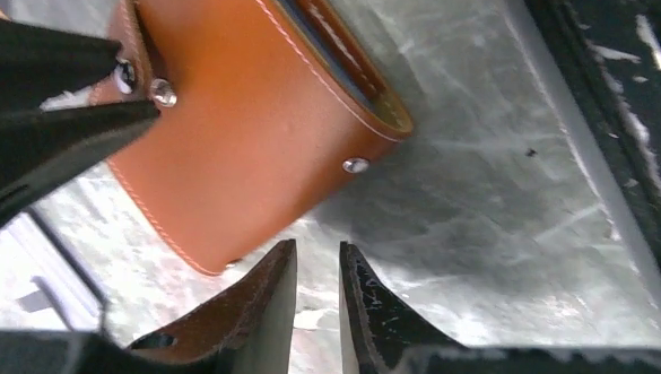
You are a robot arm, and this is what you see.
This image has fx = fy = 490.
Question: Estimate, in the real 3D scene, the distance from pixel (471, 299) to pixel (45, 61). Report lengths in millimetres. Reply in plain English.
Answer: The distance separating pixel (471, 299) and pixel (45, 61) is roughly 126 millimetres.

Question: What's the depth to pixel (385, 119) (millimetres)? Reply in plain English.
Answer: In this image, the depth of pixel (385, 119) is roughly 120 millimetres.

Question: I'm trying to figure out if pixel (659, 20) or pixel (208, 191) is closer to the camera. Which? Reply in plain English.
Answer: In the comparison between pixel (659, 20) and pixel (208, 191), the closer to the camera is pixel (659, 20).

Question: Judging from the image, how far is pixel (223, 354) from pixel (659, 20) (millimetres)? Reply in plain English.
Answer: The direct distance between pixel (223, 354) and pixel (659, 20) works out to 94 millimetres.

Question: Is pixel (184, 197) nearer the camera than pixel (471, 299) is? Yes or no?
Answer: No

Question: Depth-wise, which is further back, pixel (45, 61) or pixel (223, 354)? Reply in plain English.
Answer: Of the pair pixel (45, 61) and pixel (223, 354), the one farther out is pixel (45, 61).

